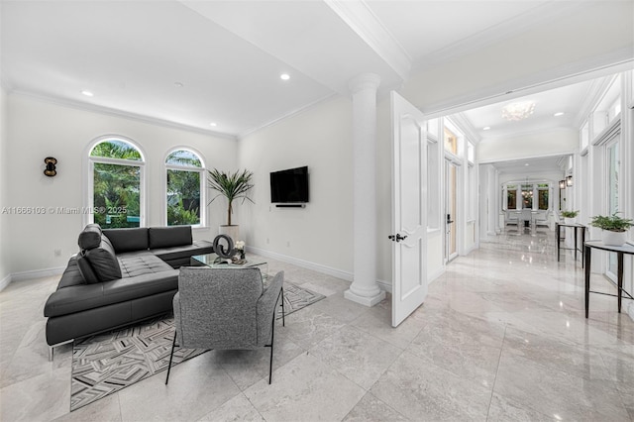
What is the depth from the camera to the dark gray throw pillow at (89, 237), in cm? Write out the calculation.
Edge pixels: (90, 223), (90, 249)
Physical span across the line of sight ≈ 26.0 cm
Apparent span = 249 - 223 = 26 px
Focal length ≈ 240 px
Depth = focal length × physical span / apparent span = 240 × 26.0 / 26 = 240.0 cm
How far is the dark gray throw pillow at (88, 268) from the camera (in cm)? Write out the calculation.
Edge pixels: (78, 253), (93, 284)
Physical span across the line of sight ≈ 32.7 cm
Apparent span = √((93 - 78)² + (284 - 253)²) = 34 px
Depth = focal length × physical span / apparent span = 240 × 32.7 / 34 = 230.8 cm
